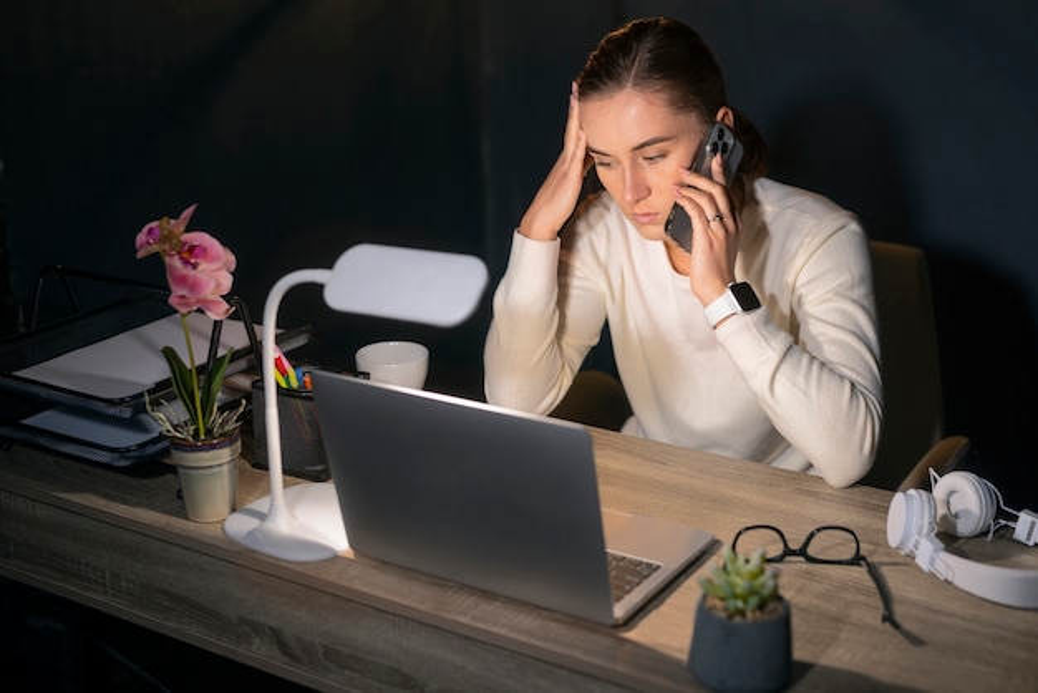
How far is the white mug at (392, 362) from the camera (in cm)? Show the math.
Edges: (354, 356), (428, 367)
True span ≈ 10.4 cm
Span in pixels = √((428 - 354)² + (367 - 356)²) = 75 px
Focal length ≈ 1400 px
Distance = focal length × true span / span in pixels = 1400 × 10.4 / 75 = 194.1 cm
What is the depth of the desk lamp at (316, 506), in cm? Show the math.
Edges: (403, 247), (243, 545)
True span ≈ 36.7 cm
Span in pixels = √((403 - 243)² + (545 - 247)²) = 338 px
Distance = focal length × true span / span in pixels = 1400 × 36.7 / 338 = 152.0 cm
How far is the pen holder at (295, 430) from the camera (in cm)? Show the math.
Edges: (253, 381), (327, 480)
True span ≈ 15.8 cm
Span in pixels = √((327 - 253)² + (480 - 381)²) = 124 px
Distance = focal length × true span / span in pixels = 1400 × 15.8 / 124 = 178.4 cm
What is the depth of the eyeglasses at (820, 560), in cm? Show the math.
Edges: (730, 544), (899, 626)
True span ≈ 21.6 cm
Span in pixels = √((899 - 730)² + (626 - 544)²) = 188 px
Distance = focal length × true span / span in pixels = 1400 × 21.6 / 188 = 160.9 cm
